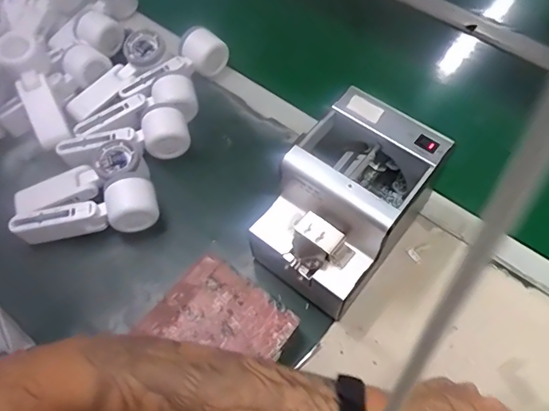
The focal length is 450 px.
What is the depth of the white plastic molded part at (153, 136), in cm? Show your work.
Edge pixels: (67, 164), (186, 122)
Real size ≈ 16.6 cm
Size in pixels = √((186 − 67)² + (164 − 122)²) = 126 px
Depth = focal length × real size ÷ size in pixels = 450 × 16.6 ÷ 126 = 59.3 cm
